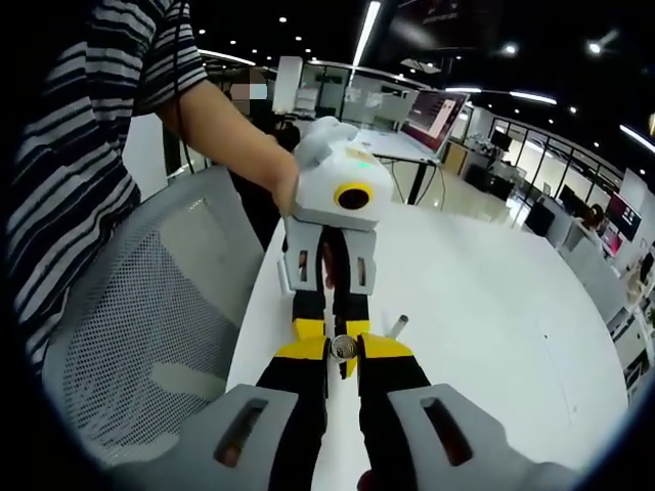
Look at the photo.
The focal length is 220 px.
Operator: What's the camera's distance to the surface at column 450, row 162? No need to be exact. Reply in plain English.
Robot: Around 4.6 m.
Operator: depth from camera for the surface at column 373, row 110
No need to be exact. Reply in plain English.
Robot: 5.0 m.
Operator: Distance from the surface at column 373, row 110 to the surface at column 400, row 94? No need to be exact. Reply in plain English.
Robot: I'd say 0.9 m.
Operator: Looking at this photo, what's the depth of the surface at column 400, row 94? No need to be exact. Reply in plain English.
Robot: I'd estimate 4.7 m.
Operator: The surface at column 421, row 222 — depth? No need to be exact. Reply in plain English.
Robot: The surface at column 421, row 222 sits about 0.6 m away.
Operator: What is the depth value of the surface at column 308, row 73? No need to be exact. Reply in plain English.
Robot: I'd say 4.6 m.
